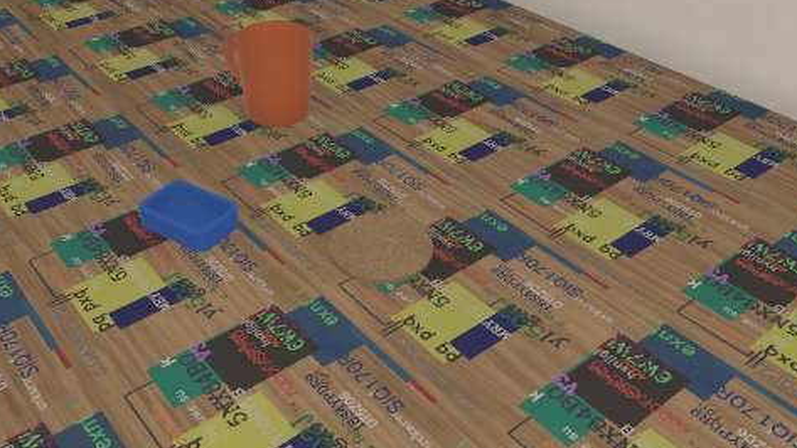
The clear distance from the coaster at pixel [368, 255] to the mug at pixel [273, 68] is 7.6 inches.
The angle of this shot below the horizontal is 37°.
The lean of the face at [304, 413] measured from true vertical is 90°.
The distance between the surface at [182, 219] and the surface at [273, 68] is 8.0 inches.
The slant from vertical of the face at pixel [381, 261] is 90°.
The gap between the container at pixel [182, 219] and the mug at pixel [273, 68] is 6.0 inches.
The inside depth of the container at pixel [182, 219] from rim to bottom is 0.6 inches.
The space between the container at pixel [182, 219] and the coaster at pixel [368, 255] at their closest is 3.6 inches.
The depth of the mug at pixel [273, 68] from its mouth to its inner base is 3.6 inches.
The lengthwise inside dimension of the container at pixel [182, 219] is 2.9 inches.
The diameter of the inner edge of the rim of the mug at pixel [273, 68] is 3.3 inches.
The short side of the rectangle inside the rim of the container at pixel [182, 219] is 1.8 inches.
